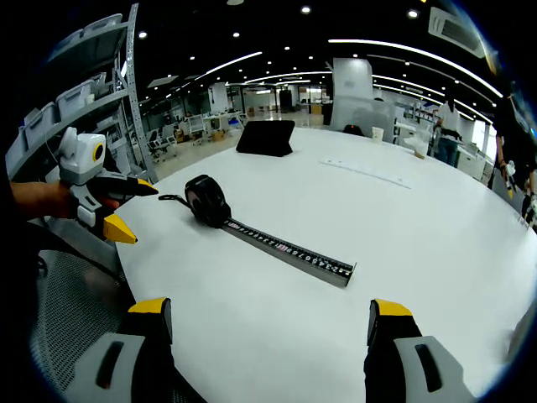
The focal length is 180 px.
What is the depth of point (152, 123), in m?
4.269
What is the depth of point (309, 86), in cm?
435.8
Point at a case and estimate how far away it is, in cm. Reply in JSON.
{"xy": [207, 200], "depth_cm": 28.7}
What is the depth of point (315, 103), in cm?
431.6
